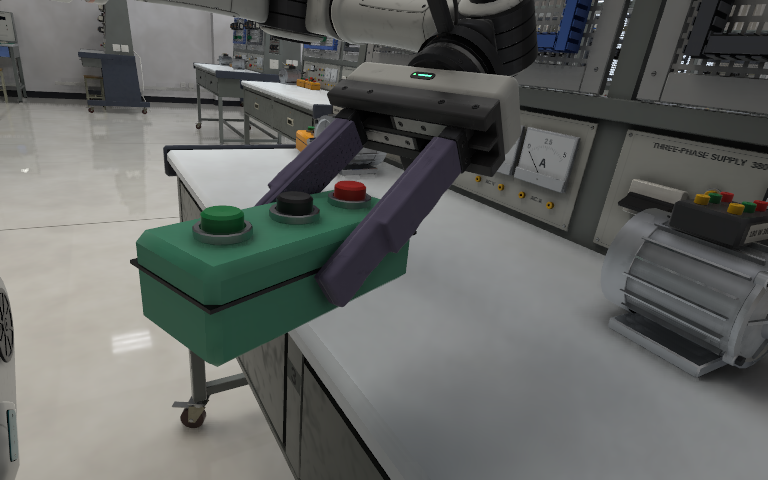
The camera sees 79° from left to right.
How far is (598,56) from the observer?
25.76 inches

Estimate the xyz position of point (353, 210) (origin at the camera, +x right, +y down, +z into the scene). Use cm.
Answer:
(-1.9, -1.8, 28.4)

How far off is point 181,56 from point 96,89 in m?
1.476

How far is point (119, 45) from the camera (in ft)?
20.891

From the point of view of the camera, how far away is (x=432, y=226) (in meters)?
0.729

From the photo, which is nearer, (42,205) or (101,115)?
(42,205)

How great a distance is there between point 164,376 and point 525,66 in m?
1.551

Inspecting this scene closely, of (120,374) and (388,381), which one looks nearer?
(388,381)

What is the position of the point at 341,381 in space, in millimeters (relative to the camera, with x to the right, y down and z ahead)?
(-34, 112, 369)

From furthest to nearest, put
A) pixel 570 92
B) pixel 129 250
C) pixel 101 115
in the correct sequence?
1. pixel 101 115
2. pixel 129 250
3. pixel 570 92

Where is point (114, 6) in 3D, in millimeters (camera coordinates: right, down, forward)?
(-3569, -3092, 6199)

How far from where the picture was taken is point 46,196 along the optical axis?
121.59 inches

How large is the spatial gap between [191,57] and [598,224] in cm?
900.9

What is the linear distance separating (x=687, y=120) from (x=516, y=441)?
1.525 feet

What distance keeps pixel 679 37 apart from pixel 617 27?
8.8cm

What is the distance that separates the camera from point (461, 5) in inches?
14.59

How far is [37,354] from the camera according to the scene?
1588mm

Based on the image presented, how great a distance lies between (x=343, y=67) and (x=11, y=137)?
3.743 metres

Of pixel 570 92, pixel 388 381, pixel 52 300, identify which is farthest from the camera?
pixel 52 300

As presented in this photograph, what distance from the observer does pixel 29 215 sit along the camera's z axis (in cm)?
275.1

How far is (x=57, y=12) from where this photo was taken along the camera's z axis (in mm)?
7140

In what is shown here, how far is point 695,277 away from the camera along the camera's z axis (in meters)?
0.406

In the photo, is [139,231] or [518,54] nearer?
[518,54]
